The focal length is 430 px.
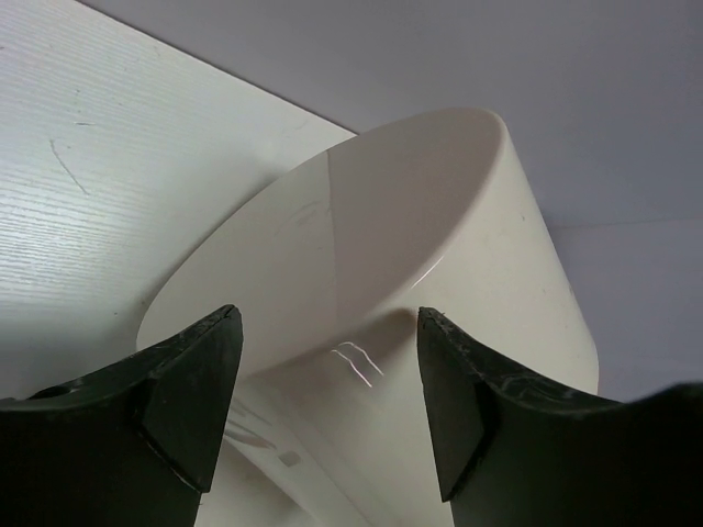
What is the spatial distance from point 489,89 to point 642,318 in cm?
59.4

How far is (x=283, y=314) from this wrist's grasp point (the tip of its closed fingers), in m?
0.034

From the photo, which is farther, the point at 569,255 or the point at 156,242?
the point at 569,255

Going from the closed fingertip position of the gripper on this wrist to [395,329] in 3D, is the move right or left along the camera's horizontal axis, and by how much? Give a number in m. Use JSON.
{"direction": "right", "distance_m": 0.024}

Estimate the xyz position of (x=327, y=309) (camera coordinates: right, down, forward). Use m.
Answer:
(-0.006, 0.016, 0.164)

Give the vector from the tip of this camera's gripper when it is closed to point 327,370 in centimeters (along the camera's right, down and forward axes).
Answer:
(0.0, 2.0, 0.3)

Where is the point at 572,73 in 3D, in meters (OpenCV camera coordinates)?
(0.179, -0.152, 0.332)

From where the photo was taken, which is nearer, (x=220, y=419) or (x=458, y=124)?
(x=220, y=419)

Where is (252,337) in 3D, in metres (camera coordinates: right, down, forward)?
(-0.038, 0.029, 0.179)

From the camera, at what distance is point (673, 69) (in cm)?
31.8

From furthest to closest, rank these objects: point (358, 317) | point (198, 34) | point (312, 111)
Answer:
point (312, 111) > point (198, 34) > point (358, 317)

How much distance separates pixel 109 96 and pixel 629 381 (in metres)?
0.857

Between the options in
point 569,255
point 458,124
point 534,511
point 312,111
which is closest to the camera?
point 534,511

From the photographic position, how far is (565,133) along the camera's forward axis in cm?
43.8

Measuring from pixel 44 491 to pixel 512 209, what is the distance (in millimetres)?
176

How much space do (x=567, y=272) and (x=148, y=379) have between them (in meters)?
0.888

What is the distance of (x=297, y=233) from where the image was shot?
23.6 centimetres

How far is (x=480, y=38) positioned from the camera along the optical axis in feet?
0.987

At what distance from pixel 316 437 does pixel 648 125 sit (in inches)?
17.17

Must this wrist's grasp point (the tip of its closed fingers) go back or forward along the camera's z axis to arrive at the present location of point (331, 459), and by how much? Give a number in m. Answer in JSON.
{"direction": "forward", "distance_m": 0.024}

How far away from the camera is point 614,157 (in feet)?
1.610

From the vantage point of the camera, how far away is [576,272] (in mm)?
823

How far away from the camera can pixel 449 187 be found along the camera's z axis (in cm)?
18.3

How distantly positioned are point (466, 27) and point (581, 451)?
0.308m

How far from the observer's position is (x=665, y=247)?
0.726 meters

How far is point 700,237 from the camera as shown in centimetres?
69.4
